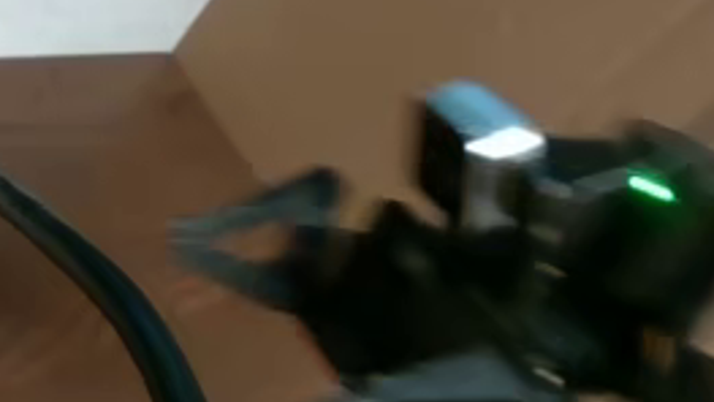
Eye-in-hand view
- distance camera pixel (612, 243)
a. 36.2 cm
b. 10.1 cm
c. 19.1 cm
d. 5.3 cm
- a.
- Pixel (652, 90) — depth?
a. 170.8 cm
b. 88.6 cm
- b.
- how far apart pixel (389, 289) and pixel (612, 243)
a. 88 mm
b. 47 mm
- a.
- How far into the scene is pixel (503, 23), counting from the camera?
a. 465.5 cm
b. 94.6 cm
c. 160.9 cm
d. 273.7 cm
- b.
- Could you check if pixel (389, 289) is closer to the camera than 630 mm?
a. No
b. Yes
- b.
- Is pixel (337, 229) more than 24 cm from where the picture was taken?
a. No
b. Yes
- b.
